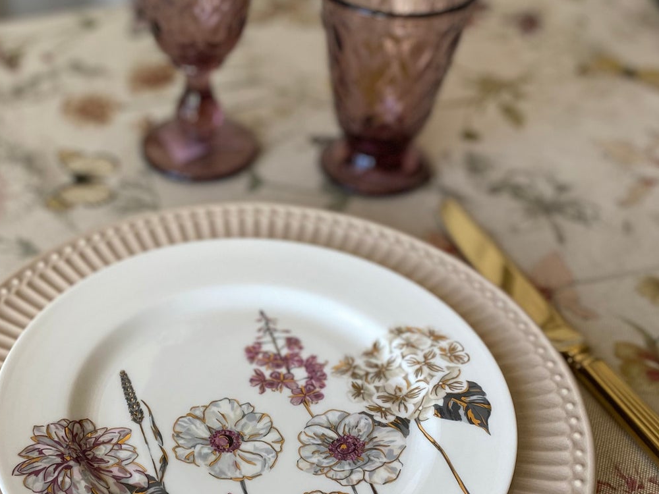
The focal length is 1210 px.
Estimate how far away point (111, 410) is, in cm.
51.0
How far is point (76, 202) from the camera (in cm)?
65.8
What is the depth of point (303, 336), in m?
0.550
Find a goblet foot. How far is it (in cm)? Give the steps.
Location: (200, 149)
Edges: (143, 148), (257, 149)
Span in pixels = sqrt((257 - 143)^2 + (149 - 148)^2) = 114 px
Physical span: about 6.5 cm
Depth = focal length * physical span / span in pixels = 1210 * 6.5 / 114 = 69.0 cm
